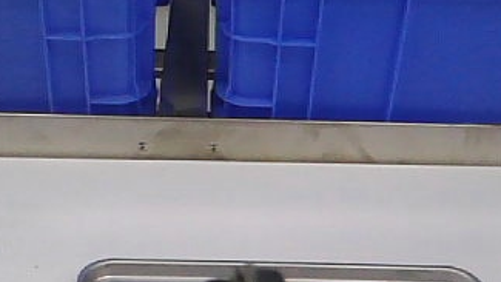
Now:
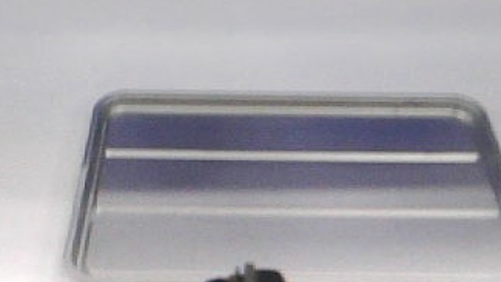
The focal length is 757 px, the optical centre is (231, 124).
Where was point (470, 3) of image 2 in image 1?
[457, 184]
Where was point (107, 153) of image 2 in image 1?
out of view
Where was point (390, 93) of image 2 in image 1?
[383, 265]
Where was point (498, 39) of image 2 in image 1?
[487, 216]
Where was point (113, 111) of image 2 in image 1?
[98, 281]
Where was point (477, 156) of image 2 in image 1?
out of view
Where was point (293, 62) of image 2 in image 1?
[284, 235]
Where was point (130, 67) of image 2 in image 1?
[118, 238]
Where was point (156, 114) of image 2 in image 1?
out of view
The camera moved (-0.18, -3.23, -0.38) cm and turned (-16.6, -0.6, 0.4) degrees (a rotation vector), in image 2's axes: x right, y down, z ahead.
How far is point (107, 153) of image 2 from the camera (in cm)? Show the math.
Match in image 1: out of view, so can't triangulate
Depth ≈ 43.5 cm
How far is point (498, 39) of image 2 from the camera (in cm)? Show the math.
Match in image 1: (487, 216)
Lens distortion: small
Without the rotation = (487, 216) rotated by (16.6, 0.6, -0.4) degrees = (498, -7)
Shift in y = -7 - 39 = -46 px
Pixels from centre = -7 - 124 = -131 px
Depth = (focal length × move down - pixels from centre × move ahead) / shift = (757 × (-3.23) - (-131) × (-0.38)) / (-46) = (-2445.11 - 49.78) / (-46) = -2494.89 / (-46) = 54.2 cm
